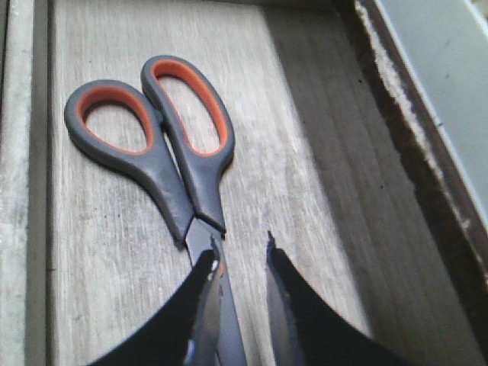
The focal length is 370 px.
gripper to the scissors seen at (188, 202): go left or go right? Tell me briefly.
To grasp the scissors seen at (188, 202), the jaws have to slide left.

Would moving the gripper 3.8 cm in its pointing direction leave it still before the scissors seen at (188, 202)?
Yep

